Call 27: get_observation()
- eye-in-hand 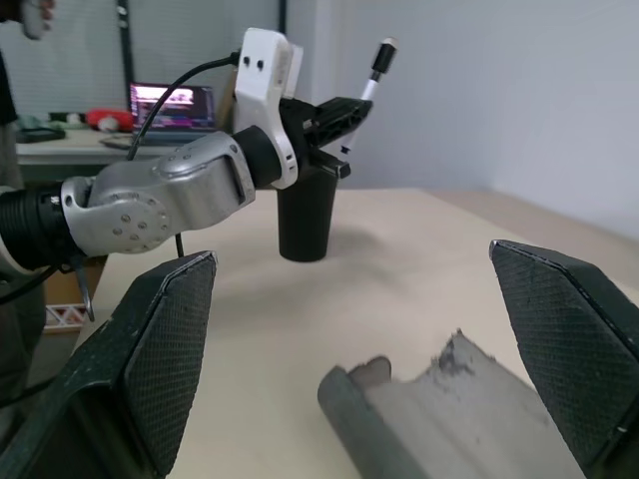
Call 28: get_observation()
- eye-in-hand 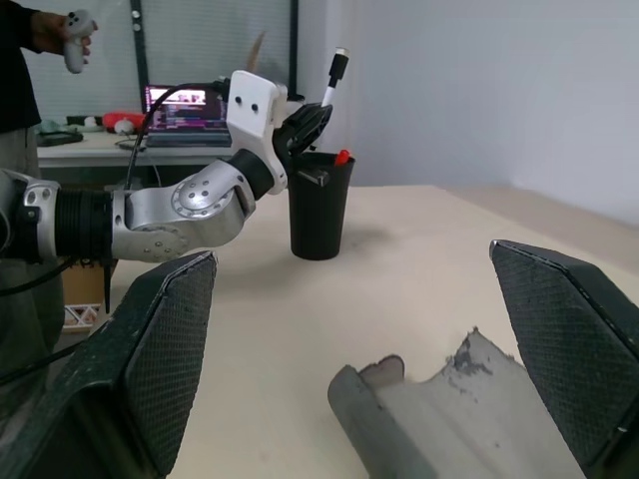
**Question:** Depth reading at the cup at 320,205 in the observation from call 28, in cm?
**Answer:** 44.0 centimeters

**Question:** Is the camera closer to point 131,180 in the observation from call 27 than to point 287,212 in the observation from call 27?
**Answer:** yes

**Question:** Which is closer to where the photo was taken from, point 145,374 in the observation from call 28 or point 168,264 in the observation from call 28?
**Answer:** point 145,374 in the observation from call 28

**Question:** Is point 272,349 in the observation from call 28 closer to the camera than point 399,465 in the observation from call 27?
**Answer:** no

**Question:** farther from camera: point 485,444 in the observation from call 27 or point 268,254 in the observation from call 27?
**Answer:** point 268,254 in the observation from call 27

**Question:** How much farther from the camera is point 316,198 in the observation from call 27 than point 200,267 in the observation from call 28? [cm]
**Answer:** 35.4 centimeters

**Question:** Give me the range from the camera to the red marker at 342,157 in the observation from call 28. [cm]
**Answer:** 42.5 centimeters

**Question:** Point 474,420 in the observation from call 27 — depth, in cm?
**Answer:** 25.7 centimeters

